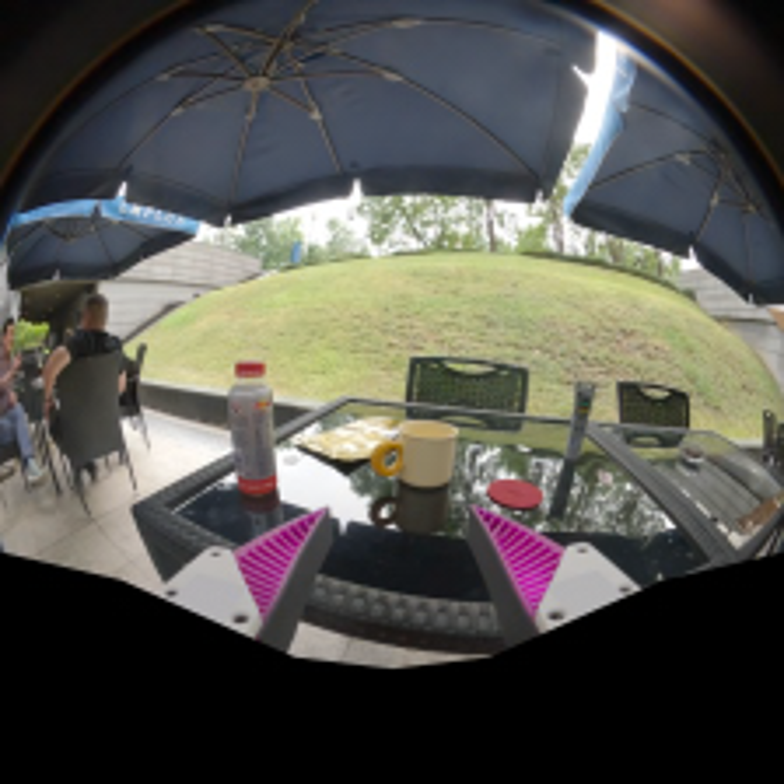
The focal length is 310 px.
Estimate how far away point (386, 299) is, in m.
4.42
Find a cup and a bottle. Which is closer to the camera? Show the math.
Cup: pixel (421, 449), depth ≈ 41.5 cm
Bottle: pixel (250, 421), depth ≈ 34.5 cm
Depths: 34.5 < 41.5
Closer to the camera: bottle
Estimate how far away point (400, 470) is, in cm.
43.3
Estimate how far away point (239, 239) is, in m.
5.39
